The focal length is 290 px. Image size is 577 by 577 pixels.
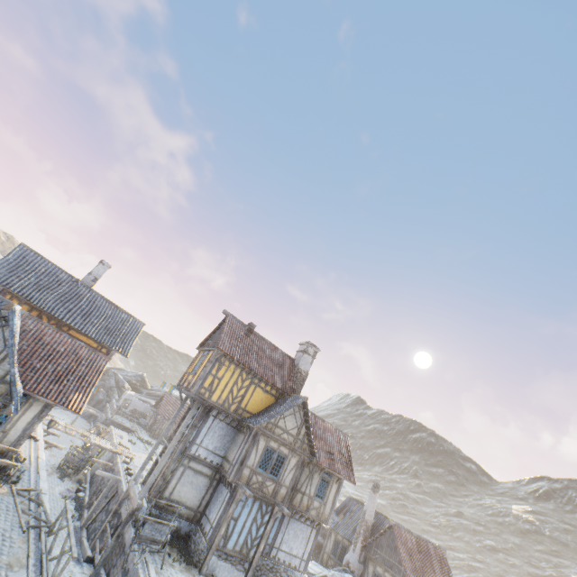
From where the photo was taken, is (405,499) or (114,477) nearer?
(114,477)

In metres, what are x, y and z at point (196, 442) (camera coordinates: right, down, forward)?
(-5.64, 9.47, 17.77)

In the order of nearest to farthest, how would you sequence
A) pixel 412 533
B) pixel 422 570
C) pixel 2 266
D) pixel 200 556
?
1. pixel 200 556
2. pixel 2 266
3. pixel 422 570
4. pixel 412 533

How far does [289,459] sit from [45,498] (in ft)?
40.3

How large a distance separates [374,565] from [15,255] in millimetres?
35098

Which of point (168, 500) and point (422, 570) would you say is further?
point (422, 570)

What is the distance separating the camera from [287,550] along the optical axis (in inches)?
728

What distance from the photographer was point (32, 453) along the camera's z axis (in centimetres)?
1681

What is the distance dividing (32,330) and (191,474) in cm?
1228

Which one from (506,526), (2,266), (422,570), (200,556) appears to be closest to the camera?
(200,556)

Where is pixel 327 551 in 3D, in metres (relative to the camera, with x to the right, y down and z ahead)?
(3.65, 24.47, 26.86)

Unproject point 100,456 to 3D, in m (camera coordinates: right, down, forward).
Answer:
(-18.84, 16.86, 28.92)

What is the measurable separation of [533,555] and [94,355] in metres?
93.0

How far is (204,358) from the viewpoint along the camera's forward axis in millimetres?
19734

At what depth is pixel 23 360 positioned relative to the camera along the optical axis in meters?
15.0

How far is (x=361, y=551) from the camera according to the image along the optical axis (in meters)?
23.8

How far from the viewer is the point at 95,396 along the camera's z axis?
49812 millimetres

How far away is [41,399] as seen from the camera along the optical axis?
15.0 m

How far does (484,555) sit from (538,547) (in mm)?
18638

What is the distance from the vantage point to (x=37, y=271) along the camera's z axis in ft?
66.1

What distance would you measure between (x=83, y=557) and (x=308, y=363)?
17.5 meters

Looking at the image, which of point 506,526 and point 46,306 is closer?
point 46,306

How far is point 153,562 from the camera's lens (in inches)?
523
